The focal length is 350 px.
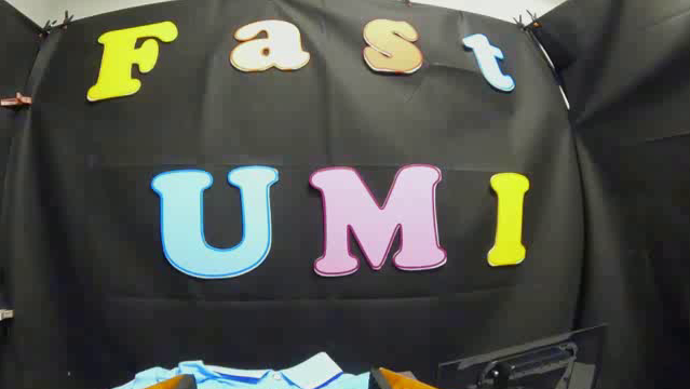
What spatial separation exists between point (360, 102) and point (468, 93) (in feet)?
1.213

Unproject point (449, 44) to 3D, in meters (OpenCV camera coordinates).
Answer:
(0.383, -0.591, 1.060)

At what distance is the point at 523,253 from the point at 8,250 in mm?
1550

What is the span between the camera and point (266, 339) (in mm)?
781

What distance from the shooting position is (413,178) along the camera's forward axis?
92.9cm

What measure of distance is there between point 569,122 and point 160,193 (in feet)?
4.569

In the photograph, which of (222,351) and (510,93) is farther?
(510,93)

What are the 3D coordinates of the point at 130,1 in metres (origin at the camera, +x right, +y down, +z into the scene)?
(-0.747, -0.869, 0.917)

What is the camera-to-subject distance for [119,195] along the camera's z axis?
0.778m

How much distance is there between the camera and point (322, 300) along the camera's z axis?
32.75 inches

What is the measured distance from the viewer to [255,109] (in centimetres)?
89.6

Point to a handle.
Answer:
(529,372)

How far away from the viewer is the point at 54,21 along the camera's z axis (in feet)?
2.749

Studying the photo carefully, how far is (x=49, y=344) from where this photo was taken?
0.615 m

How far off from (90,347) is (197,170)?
2.119ft

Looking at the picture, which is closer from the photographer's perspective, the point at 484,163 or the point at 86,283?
the point at 86,283

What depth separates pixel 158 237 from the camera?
777 mm
